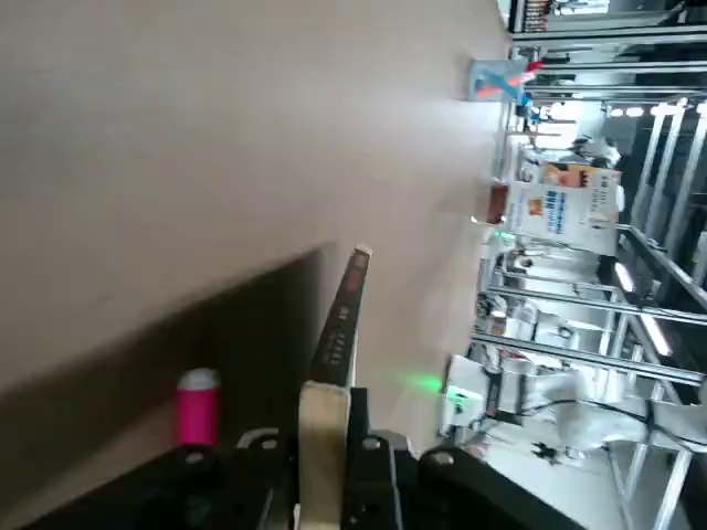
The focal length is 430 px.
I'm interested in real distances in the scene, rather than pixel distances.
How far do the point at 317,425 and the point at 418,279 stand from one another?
0.539 metres

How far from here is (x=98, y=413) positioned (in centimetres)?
15.3

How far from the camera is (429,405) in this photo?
3.109 feet

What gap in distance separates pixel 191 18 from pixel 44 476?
0.565 feet

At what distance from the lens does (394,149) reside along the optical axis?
17.37 inches

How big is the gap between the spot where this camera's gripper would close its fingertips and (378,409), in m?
0.394

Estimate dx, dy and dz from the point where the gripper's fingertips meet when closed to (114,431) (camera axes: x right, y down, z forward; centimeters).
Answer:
(-8.2, 1.0, 0.4)

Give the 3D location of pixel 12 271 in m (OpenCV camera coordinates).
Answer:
(-0.097, 0.000, 0.120)

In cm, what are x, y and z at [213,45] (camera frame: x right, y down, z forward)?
(-6.0, -9.6, 18.1)

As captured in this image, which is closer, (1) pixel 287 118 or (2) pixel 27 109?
(2) pixel 27 109

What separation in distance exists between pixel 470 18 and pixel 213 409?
0.801 metres

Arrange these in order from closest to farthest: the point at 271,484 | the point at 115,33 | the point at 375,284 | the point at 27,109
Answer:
the point at 271,484
the point at 27,109
the point at 115,33
the point at 375,284

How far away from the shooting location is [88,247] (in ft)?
0.461

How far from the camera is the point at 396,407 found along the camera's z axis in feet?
2.057

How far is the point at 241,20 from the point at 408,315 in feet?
1.568

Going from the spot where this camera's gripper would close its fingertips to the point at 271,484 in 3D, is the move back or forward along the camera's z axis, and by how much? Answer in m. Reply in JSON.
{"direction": "back", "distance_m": 0.062}

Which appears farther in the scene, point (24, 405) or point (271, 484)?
point (24, 405)

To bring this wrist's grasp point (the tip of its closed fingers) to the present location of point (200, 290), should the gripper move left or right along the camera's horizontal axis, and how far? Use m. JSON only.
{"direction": "left", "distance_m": 0.062}

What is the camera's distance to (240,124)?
204 millimetres

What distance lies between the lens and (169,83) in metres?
0.162

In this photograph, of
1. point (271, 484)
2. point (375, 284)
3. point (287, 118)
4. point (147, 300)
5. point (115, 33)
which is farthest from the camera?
point (375, 284)

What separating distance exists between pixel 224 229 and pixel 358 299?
74 millimetres

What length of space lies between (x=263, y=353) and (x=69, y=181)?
0.488 feet

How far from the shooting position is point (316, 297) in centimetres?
31.2

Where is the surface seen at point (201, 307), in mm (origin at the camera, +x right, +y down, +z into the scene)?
(-71, 17, 197)

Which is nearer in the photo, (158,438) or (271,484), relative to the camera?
(271,484)

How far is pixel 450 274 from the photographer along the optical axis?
954mm
